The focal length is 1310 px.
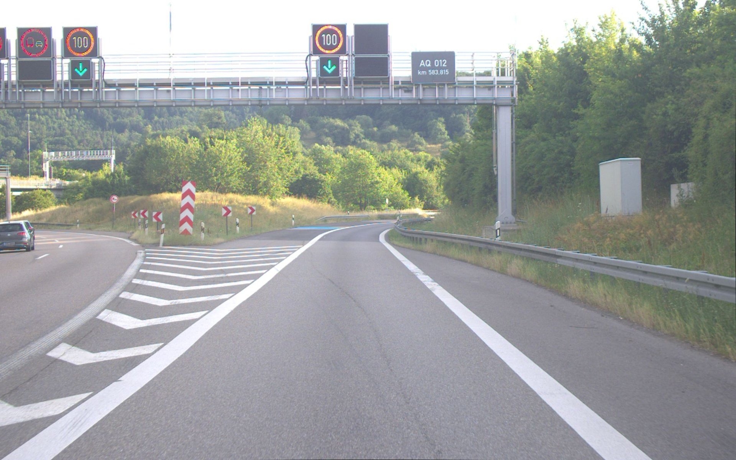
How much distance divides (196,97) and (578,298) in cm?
3068

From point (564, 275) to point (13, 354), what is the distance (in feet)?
51.9

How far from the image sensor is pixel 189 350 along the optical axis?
581 inches

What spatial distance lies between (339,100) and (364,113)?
113cm

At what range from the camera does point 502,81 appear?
171ft

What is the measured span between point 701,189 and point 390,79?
19554 mm

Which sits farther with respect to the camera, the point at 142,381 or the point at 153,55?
the point at 153,55

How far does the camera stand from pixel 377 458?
8286 millimetres

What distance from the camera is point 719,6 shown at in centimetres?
4573

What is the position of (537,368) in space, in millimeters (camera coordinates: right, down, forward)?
(1736, 1435, 13268)

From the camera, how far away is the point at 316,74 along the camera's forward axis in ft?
172

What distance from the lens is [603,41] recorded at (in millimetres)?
57353

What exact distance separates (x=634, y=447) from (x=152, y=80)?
45262 millimetres

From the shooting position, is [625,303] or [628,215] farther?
[628,215]

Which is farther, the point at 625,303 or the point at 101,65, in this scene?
the point at 101,65

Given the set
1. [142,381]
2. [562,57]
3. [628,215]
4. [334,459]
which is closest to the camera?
[334,459]

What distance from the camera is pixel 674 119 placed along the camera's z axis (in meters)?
40.8

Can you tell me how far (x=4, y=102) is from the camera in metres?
52.2

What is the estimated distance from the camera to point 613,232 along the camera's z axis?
3586cm

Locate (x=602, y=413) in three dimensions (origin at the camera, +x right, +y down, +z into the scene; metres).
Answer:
(1.85, 1.47, 10.29)

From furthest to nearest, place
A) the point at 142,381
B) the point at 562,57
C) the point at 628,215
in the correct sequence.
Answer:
the point at 562,57 → the point at 628,215 → the point at 142,381

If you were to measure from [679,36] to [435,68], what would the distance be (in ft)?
35.7

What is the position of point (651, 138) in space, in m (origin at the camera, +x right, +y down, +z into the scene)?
(9.89, -2.99, 45.47)
